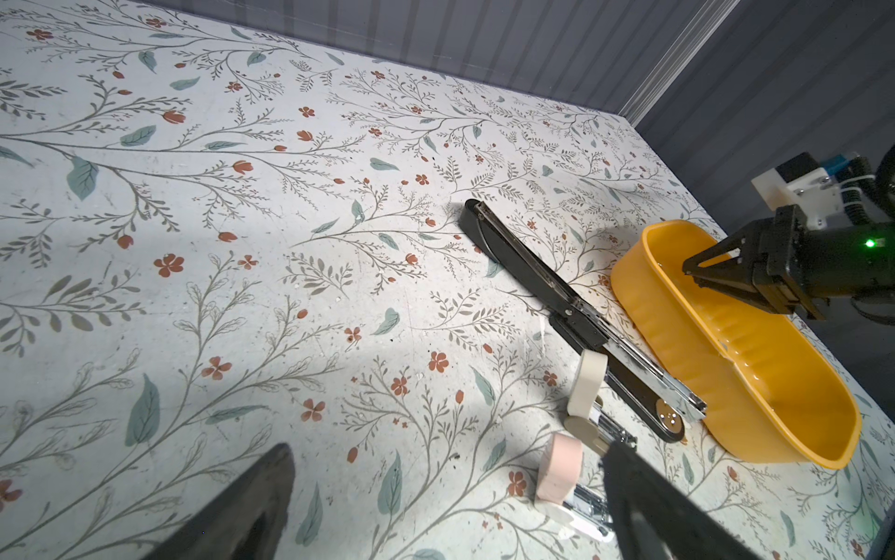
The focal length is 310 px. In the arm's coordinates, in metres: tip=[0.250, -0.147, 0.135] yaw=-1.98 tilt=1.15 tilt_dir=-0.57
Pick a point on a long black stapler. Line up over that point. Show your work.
Long black stapler: pixel (650, 391)
Going straight down, the gripper lands at: (375, 501)
Error right in the picture ≈ 0.248 m
Error up in the picture ≈ 0.085 m
Picture right, in the arm's axes = (cos(yaw), sin(yaw)) = (cos(-1.98), sin(-1.98)) = (-0.398, -0.917)
Picture up, in the arm's axes = (-sin(yaw), cos(yaw)) = (0.917, -0.398)
Move = error right × picture right + error up × picture up = 0.248 × (-0.398, -0.917) + 0.085 × (0.917, -0.398) = (-0.021, -0.261) m
New position = tip + move = (0.250, -0.147) + (-0.021, -0.261) = (0.229, -0.408) m
Distance to move = √((-0.021)² + (-0.261)²) = 0.262 m
Already lined up (within 0.02 m)? 0.262 ≥ 0.02, so no
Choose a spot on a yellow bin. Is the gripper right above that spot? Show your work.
Yellow bin: pixel (678, 311)
Going straight down, the gripper lands at: (375, 501)
Error right in the picture ≈ 0.268 m
Error up in the picture ≈ 0.144 m
Picture right, in the arm's axes = (cos(yaw), sin(yaw)) = (cos(-1.98), sin(-1.98)) = (-0.398, -0.917)
Picture up, in the arm's axes = (-sin(yaw), cos(yaw)) = (0.917, -0.398)
Move = error right × picture right + error up × picture up = 0.268 × (-0.398, -0.917) + 0.144 × (0.917, -0.398) = (0.025, -0.303) m
New position = tip + move = (0.250, -0.147) + (0.025, -0.303) = (0.275, -0.450) m
Distance to move = √(0.025² + (-0.303)²) = 0.304 m
Lined up (within 0.02 m)? 0.304 ≥ 0.02, so no
